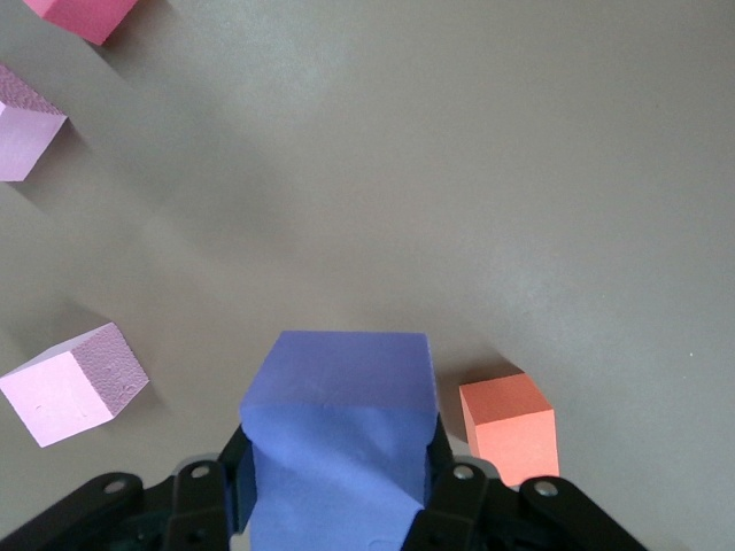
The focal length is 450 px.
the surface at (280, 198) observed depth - 34.6 centimeters
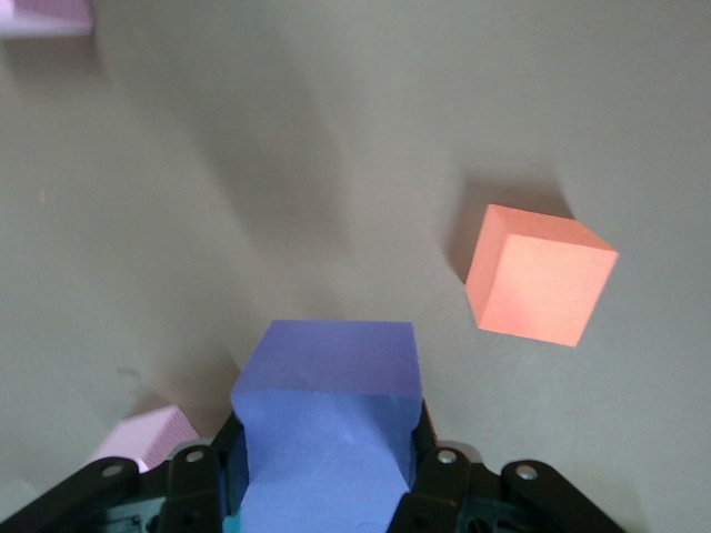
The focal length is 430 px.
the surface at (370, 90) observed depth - 26.2 centimeters
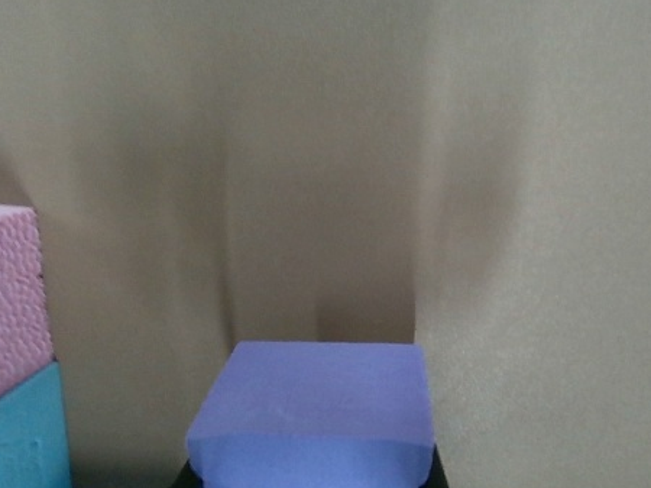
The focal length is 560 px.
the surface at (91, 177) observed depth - 19.8 centimeters
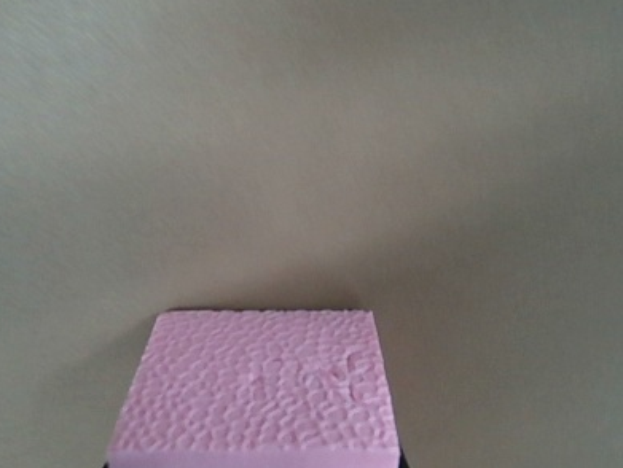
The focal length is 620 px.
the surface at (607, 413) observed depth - 19.1 centimeters
